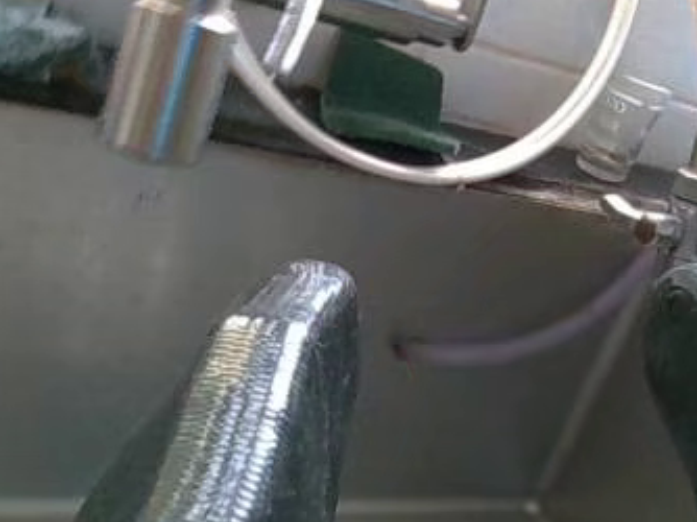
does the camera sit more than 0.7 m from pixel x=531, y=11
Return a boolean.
False
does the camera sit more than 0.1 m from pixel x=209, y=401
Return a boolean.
False
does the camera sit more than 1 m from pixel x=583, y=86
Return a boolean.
False
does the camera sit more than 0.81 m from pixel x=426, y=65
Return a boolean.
False
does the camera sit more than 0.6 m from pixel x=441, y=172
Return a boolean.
False
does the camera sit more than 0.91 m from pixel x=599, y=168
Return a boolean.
False
